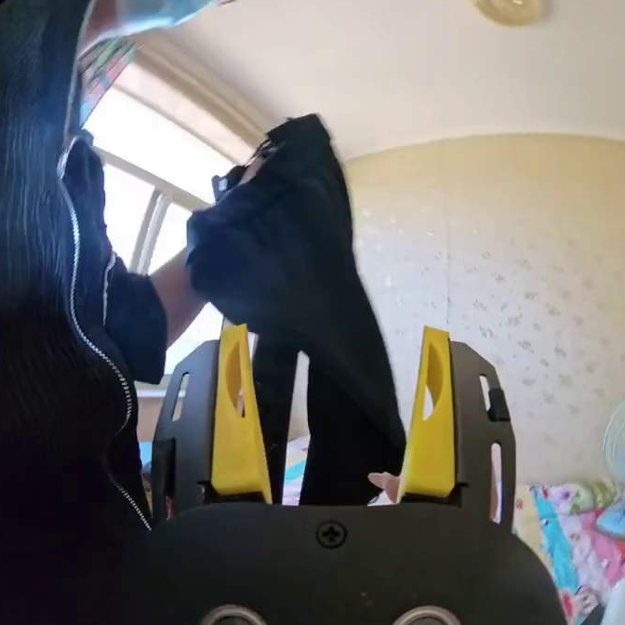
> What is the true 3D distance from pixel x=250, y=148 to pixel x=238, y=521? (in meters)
2.043 m
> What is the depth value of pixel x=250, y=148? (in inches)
64.2 in
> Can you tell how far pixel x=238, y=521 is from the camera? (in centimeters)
4.3 cm
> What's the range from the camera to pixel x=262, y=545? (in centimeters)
3.9 cm
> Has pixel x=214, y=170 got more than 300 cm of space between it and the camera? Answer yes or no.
No
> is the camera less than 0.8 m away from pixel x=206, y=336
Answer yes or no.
No
